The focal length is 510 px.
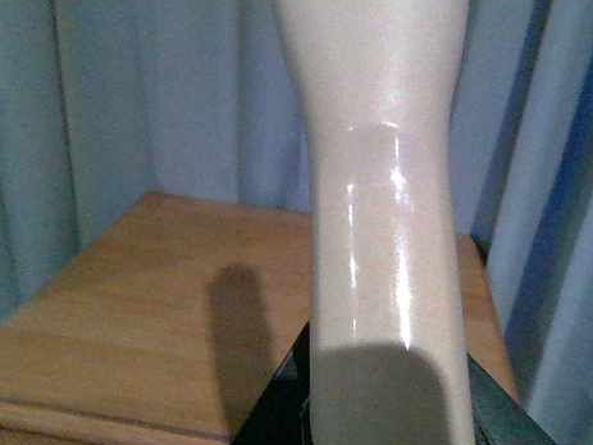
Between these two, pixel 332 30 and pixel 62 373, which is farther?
pixel 62 373

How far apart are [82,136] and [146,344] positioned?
1.198ft

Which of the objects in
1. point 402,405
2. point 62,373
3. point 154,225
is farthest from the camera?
point 154,225

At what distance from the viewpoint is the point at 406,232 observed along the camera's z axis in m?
0.073

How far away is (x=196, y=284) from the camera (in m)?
0.559

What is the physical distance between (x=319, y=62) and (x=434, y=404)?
0.056 meters

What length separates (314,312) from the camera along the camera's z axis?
7.5 centimetres

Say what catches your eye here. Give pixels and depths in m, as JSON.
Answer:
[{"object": "cream handle", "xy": [373, 99], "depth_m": 0.079}]

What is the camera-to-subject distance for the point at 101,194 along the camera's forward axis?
0.750m

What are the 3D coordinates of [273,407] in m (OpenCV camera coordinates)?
(-0.003, 0.026, 0.073)

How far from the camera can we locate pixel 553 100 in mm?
556

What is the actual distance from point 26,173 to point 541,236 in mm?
681

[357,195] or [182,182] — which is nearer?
[357,195]

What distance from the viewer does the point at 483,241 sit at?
0.681 m

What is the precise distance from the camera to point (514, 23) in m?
0.552

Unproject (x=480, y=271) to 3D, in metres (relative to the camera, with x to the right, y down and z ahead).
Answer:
(0.234, 0.062, 0.634)

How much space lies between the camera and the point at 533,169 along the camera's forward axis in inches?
23.27
